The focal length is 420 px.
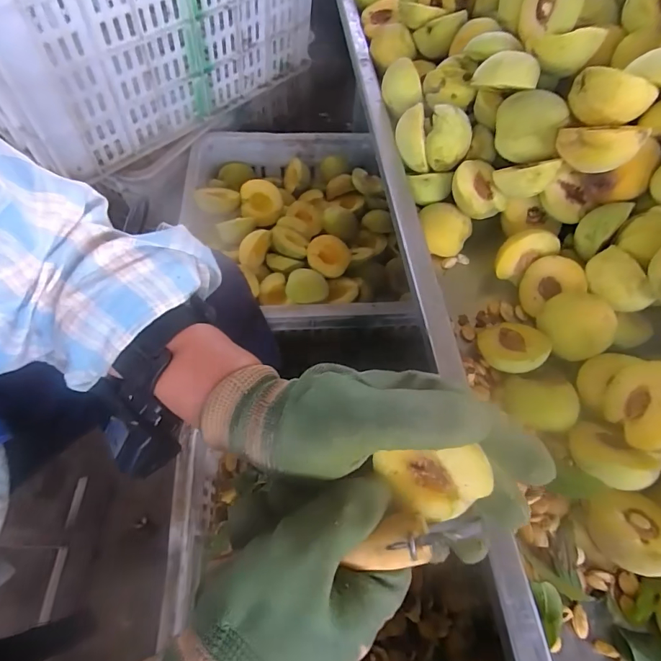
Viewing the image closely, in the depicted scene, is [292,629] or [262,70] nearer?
[292,629]

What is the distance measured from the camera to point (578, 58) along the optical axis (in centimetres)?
36.3

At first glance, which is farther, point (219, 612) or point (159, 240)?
point (159, 240)

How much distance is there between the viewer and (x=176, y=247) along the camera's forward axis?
273 millimetres

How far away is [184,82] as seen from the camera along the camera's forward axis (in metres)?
0.628

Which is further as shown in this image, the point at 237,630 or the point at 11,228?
the point at 11,228

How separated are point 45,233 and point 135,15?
42.9 cm

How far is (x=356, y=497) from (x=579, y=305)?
255mm

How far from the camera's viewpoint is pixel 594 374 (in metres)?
0.338

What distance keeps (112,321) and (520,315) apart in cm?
33.7

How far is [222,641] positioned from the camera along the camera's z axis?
17.2 cm

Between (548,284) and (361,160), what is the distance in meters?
0.441

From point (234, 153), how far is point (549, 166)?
518 mm

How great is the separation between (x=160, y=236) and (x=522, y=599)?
12.07 inches

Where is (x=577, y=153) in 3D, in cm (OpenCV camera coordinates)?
(19.7, -14.1, 33.6)

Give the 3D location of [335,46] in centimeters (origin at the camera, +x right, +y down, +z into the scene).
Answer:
(1.6, -82.3, 121.8)

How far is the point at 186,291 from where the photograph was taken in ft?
0.879

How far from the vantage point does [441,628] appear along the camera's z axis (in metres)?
0.476

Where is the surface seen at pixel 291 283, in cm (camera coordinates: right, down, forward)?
(-5.0, -6.2, 55.1)

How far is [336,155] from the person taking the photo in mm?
707

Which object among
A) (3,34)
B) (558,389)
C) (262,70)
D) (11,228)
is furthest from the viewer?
(262,70)

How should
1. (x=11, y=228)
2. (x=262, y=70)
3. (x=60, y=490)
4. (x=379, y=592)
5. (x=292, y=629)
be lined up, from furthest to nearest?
(x=262, y=70), (x=60, y=490), (x=11, y=228), (x=379, y=592), (x=292, y=629)

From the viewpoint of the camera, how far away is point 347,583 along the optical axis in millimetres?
195
